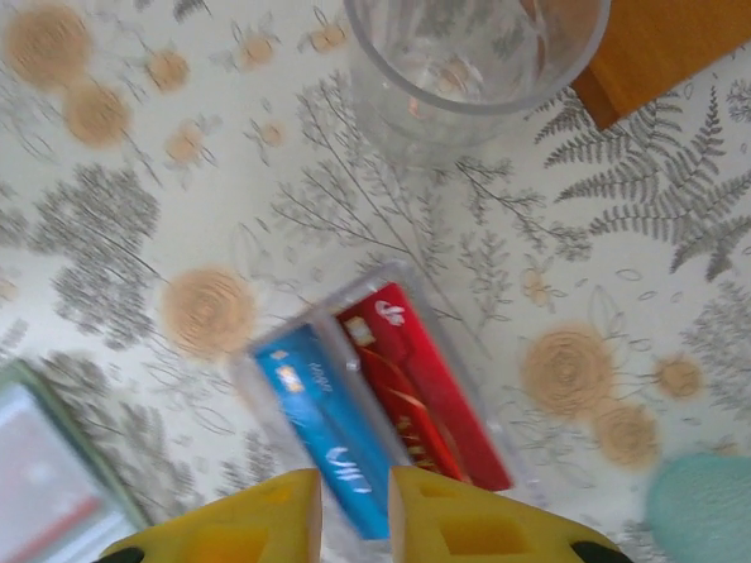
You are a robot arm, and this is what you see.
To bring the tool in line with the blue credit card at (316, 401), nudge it left.
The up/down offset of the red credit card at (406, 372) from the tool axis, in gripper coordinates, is 3 cm down.
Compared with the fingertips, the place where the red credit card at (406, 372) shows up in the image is higher.
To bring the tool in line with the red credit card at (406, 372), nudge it right.
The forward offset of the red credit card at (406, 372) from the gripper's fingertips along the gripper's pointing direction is 9 cm.
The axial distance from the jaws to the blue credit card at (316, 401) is 9 cm.
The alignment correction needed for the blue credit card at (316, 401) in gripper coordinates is 1 cm to the left and 5 cm down.
